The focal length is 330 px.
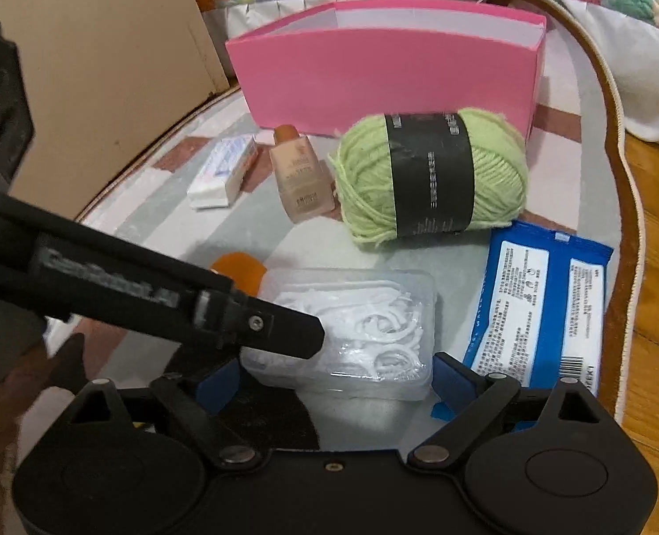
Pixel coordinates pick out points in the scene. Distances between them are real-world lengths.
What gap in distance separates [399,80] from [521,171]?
110 millimetres

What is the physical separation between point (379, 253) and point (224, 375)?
0.409ft

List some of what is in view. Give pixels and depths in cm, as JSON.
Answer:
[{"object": "pink open box", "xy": [382, 81], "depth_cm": 21.0}]

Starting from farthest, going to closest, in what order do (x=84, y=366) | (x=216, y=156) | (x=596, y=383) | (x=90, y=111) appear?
(x=90, y=111)
(x=216, y=156)
(x=84, y=366)
(x=596, y=383)

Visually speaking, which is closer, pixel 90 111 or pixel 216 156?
pixel 216 156

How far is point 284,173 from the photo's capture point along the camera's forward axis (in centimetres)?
21.7

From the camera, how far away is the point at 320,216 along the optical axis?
9.03 inches

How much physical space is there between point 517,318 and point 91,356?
28.0cm

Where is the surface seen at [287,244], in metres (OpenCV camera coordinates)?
(-0.028, -0.016, 0.221)

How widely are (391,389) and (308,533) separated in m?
0.091

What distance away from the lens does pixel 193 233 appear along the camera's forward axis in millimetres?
250

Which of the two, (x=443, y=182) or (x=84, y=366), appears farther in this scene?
(x=84, y=366)

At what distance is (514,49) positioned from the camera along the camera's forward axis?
13.9cm

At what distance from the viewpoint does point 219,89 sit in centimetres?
47.2

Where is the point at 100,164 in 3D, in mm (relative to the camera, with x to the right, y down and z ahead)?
(-309, -143, 351)

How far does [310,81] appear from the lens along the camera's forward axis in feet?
0.800

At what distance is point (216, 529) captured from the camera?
0.117ft

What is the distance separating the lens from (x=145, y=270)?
67 millimetres
